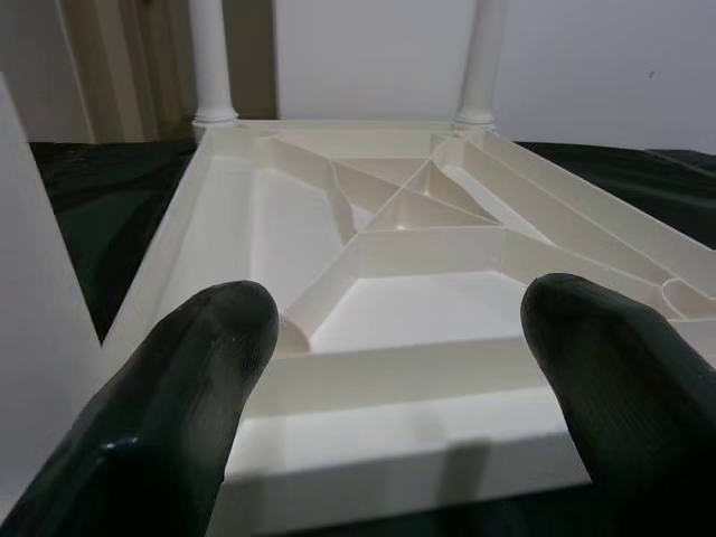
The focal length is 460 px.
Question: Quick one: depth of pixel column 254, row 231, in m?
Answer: 0.333m

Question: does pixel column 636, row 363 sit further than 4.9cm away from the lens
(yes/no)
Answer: yes

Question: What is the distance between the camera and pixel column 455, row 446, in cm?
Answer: 14.8cm

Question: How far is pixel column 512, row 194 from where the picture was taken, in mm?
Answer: 404mm

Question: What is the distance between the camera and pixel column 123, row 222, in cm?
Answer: 33.0cm

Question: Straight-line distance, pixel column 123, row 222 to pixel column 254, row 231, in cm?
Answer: 9.5cm

